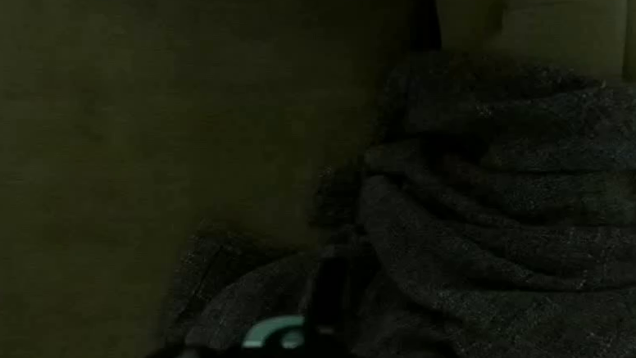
| pixel 411,314 distance to camera (metres) | 0.535 |
| depth to pixel 279,91 (metres) | 0.688 |
| pixel 109,32 depth (metres) | 0.671 |
| larger camera distance pixel 128,314 or pixel 599,216 | pixel 128,314 |
